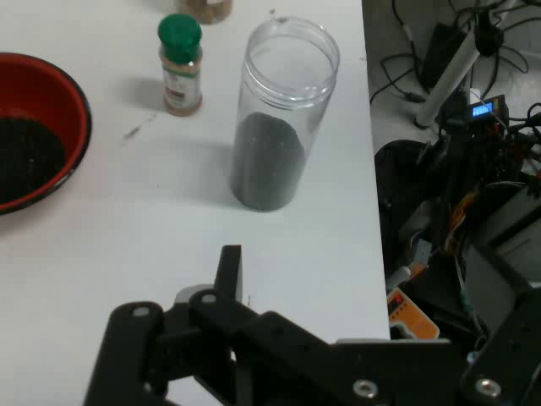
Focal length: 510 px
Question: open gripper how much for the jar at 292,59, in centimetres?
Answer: 5.8 centimetres

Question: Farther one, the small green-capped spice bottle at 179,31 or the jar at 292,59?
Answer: the small green-capped spice bottle

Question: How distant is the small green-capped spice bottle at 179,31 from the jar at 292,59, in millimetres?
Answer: 138 millimetres

